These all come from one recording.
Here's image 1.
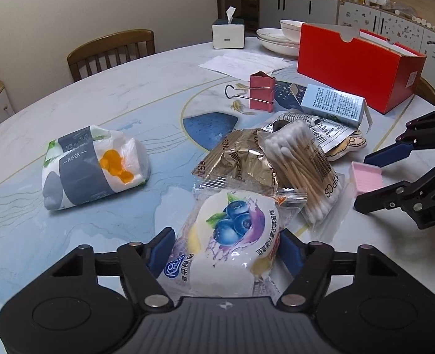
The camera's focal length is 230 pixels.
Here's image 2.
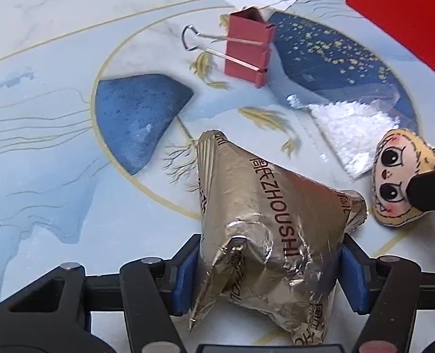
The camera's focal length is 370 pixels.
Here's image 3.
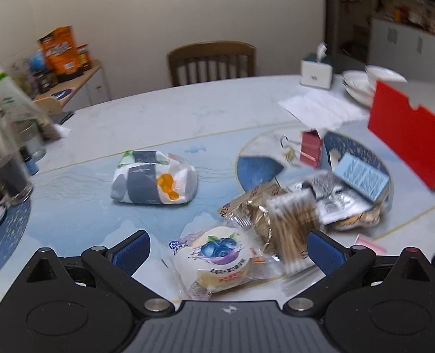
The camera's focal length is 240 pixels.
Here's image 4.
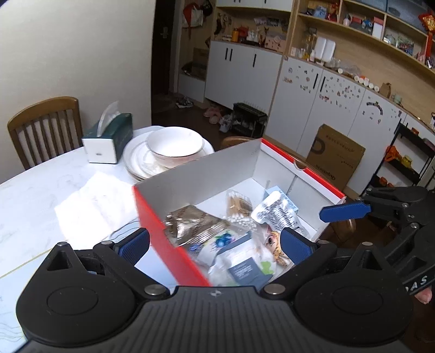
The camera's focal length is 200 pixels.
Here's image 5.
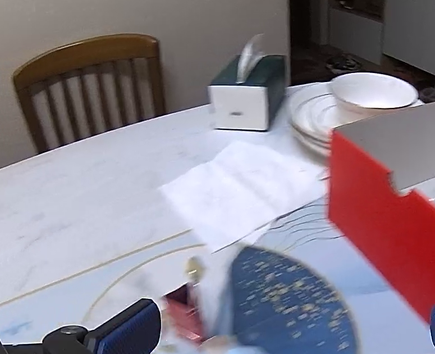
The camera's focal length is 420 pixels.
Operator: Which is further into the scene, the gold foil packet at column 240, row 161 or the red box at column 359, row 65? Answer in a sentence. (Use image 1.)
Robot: Of the gold foil packet at column 240, row 161 and the red box at column 359, row 65, the one with the larger depth is the red box.
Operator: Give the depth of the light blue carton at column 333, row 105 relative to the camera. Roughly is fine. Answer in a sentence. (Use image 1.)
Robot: From where the picture was taken, the light blue carton at column 333, row 105 is about 22 cm away.
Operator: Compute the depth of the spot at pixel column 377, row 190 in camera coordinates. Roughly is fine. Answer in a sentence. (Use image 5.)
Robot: The distance from the camera to the spot at pixel column 377, row 190 is 34 cm.
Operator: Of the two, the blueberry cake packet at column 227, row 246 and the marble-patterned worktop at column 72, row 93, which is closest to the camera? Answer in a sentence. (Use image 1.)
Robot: The blueberry cake packet at column 227, row 246 and the marble-patterned worktop at column 72, row 93 differ in depth, and the closer of them is the blueberry cake packet.
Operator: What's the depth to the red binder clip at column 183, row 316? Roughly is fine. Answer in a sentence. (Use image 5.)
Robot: Looking through the camera, the red binder clip at column 183, row 316 is about 31 cm away.
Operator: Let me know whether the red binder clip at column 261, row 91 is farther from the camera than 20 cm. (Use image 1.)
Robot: yep
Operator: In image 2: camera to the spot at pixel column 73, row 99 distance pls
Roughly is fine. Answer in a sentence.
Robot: The spot at pixel column 73, row 99 sits 25 cm from the camera.
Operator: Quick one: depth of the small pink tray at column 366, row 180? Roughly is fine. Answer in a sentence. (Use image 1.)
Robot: From where the picture was taken, the small pink tray at column 366, row 180 is about 20 cm away.
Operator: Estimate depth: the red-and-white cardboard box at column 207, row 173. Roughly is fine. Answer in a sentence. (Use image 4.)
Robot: The depth of the red-and-white cardboard box at column 207, row 173 is 36 cm.
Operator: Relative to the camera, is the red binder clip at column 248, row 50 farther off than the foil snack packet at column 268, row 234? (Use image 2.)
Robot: yep
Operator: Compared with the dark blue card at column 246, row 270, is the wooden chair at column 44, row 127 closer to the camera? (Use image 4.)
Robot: nope
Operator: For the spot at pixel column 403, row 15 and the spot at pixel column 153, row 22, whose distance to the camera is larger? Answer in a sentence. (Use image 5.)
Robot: Seen from the camera, of the spot at pixel column 403, row 15 and the spot at pixel column 153, row 22 the further one is the spot at pixel column 403, row 15.
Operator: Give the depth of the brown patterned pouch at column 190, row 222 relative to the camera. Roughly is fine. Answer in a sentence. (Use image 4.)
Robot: Along the camera's viewing axis, the brown patterned pouch at column 190, row 222 is 30 cm out.
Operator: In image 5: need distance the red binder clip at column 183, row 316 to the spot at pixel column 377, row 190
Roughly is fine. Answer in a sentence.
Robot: Measured in 3D, the distance from the red binder clip at column 183, row 316 to the spot at pixel column 377, row 190 is 19 cm.
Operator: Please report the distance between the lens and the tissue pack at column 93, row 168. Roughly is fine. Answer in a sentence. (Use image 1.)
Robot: The camera sees the tissue pack at column 93, row 168 at a depth of 19 cm.
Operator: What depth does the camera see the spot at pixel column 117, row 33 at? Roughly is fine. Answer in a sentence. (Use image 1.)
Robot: The camera sees the spot at pixel column 117, row 33 at a depth of 92 cm.
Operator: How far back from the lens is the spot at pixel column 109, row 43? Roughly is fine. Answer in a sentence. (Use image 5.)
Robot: The camera depth at the spot at pixel column 109, row 43 is 115 cm.
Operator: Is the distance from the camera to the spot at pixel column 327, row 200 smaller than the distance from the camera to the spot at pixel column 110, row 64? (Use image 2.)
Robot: yep
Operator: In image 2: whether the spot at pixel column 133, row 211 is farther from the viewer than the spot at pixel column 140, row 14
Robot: nope
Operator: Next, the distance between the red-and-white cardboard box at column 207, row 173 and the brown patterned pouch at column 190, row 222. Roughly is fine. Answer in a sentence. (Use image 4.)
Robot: The 3D distance between the red-and-white cardboard box at column 207, row 173 and the brown patterned pouch at column 190, row 222 comes to 10 cm.
